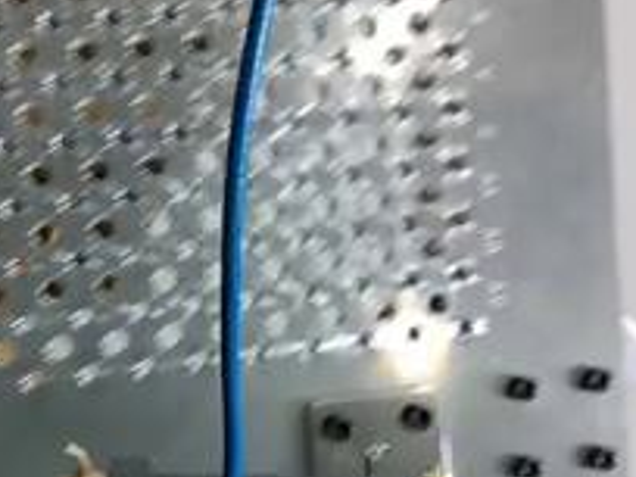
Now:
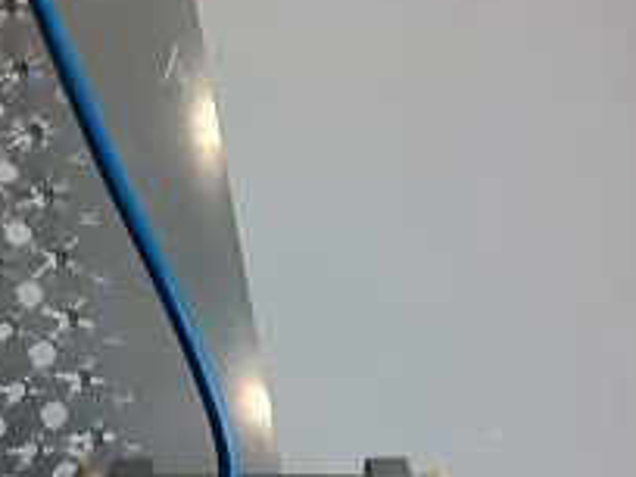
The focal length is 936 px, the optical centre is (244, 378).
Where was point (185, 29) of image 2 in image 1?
out of view
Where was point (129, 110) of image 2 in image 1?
out of view
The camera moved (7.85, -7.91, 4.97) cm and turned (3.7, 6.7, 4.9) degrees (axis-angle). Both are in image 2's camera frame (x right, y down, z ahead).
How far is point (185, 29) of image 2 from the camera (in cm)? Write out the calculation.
In image 1: out of view, so can't triangulate
Depth ≈ 31.5 cm
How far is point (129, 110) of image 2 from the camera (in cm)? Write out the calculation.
In image 1: out of view, so can't triangulate
Depth ≈ 31.0 cm
